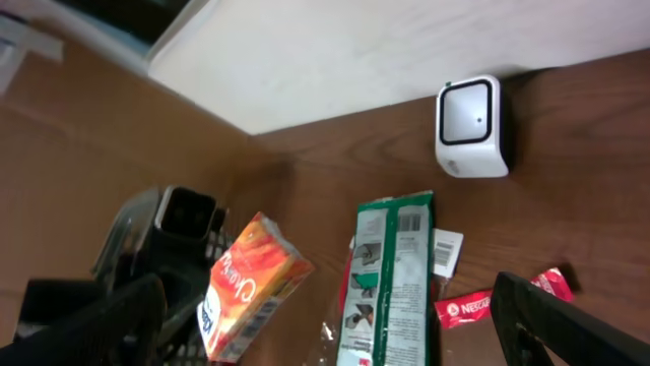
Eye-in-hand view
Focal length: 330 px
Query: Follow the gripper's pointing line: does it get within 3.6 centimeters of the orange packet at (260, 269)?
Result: Nope
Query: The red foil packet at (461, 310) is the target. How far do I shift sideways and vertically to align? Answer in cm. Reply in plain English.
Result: For the TCP to aim directly at the red foil packet at (461, 310), the required in-plane correction is 17.4 centimeters to the right and 24.8 centimeters down.
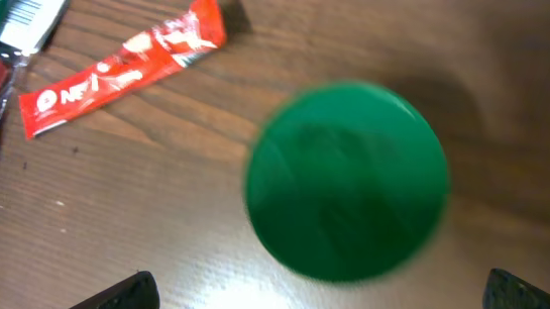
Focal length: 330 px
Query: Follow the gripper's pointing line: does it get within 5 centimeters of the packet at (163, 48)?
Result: Nope
